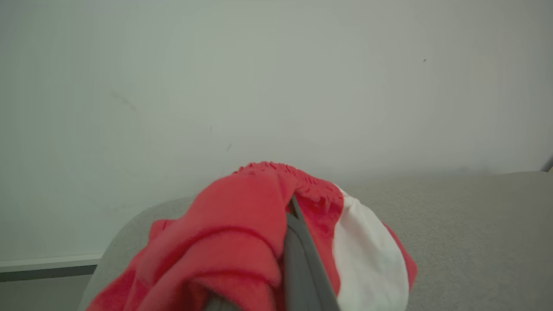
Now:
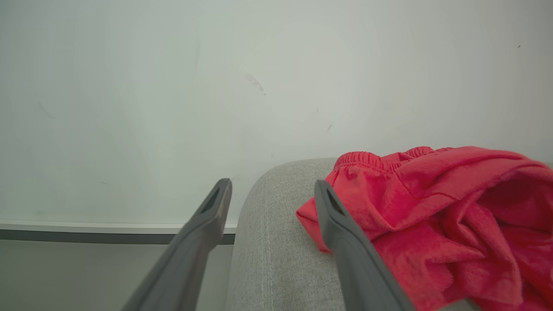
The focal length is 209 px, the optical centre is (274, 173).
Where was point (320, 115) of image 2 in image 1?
[237, 137]
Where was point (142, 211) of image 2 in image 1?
[47, 249]
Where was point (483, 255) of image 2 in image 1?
moved
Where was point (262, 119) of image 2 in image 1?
[167, 145]
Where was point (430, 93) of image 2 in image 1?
[361, 107]
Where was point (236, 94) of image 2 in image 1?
[127, 118]
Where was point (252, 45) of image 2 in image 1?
[132, 59]
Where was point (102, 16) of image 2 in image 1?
out of view
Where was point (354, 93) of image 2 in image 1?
[274, 111]
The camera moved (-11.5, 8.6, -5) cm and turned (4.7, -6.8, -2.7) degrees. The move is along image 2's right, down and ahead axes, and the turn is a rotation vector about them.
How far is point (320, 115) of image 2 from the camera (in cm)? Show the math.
Match in image 1: (237, 137)
Lens distortion: small
Corrected for the turn = (237, 137) rotated by (-4.7, 6.8, 2.7) degrees = (264, 154)
Shift in x = 264 - 320 = -56 px
Pixels from centre = 264 - 274 = -10 px
Depth = (focal length * move right - pixels from centre * move ahead) / shift = (209 * (-11.5) - (-10) * (-5)) / (-56) = (-2403.5 - 50) / (-56) = -2453.5 / (-56) = 43.8 cm
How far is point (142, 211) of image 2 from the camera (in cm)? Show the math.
Match in image 1: (47, 249)
Lens distortion: too large to triangulate
Estimated depth ≈ 52.7 cm
